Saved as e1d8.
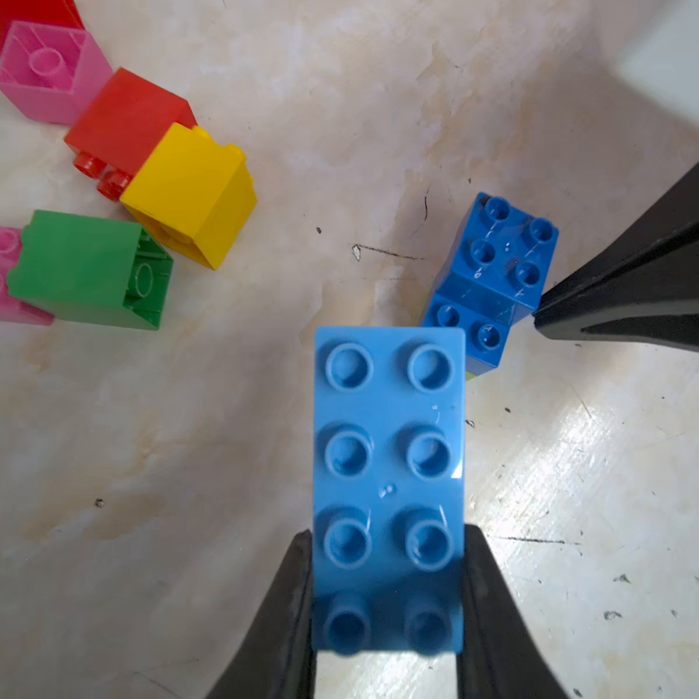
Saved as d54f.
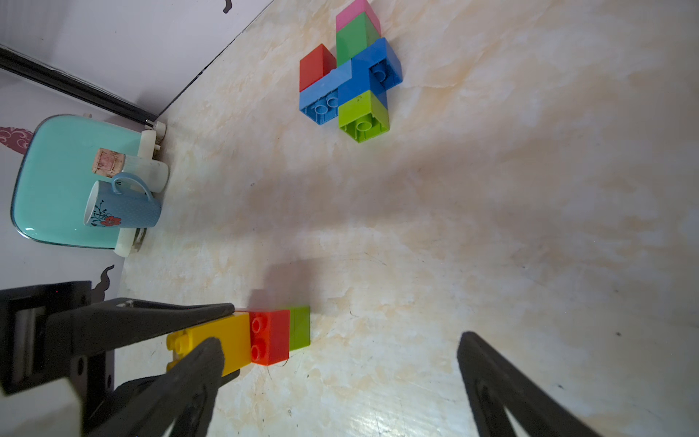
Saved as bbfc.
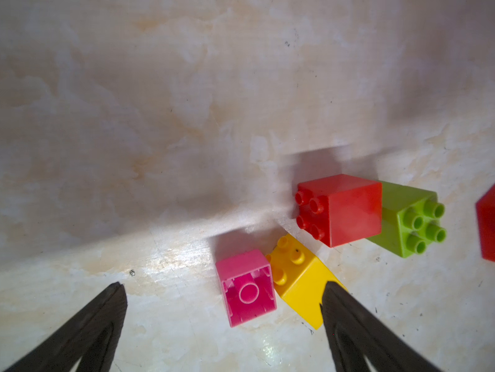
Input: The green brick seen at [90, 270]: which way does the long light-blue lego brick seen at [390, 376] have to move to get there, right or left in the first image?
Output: Left
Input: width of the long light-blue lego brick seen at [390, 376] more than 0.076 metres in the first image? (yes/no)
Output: No
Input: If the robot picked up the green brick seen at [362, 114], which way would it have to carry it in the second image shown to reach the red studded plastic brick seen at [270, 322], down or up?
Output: Down
